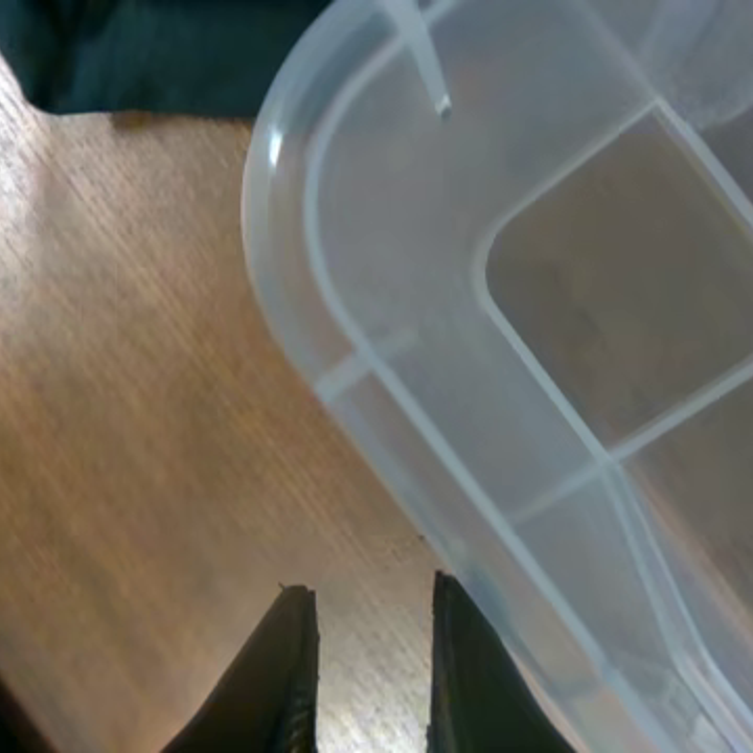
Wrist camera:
Pulling the black garment seen at [157, 55] toward the side edge of the photo it's farthest from: right or left? Answer: right
Relative to the container seen at [534, 285], is steering to the left a move away from or toward it? Answer: away from
